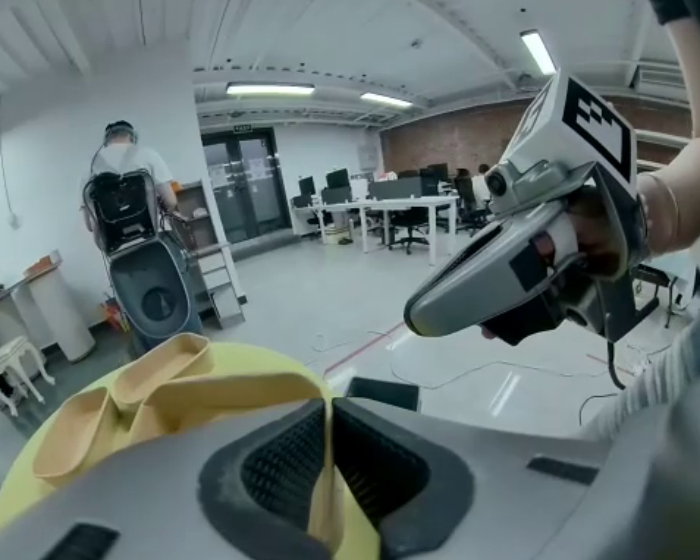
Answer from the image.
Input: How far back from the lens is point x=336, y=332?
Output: approx. 1.59 m
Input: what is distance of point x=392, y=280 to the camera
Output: approx. 2.35 m
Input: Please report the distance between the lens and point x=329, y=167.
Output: approx. 5.14 m
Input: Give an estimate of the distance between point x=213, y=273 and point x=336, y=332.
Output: approx. 1.11 m
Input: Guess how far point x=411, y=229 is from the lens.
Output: approx. 3.22 m
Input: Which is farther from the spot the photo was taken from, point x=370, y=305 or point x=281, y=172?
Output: point x=281, y=172
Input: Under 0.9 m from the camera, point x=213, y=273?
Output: no
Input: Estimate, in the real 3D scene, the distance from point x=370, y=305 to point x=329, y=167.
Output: approx. 4.45 m
